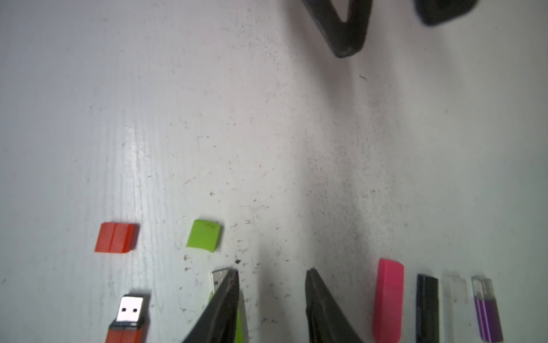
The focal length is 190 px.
<question>Is the gripper to the left of the green USB cap near 206,230 in the image? True or false?</question>
<answer>False.</answer>
<question>How long is a straight line from the fingertips to the purple drive near 482,283? (in centimeters) Roughly is fine. Say it as you would aloud.</question>
<answer>Twenty-one centimetres.</answer>
<question>Advance the TCP 9 centimetres along its approach direction: would it remain short of the green USB cap near 206,230? True or false?</question>
<answer>False.</answer>
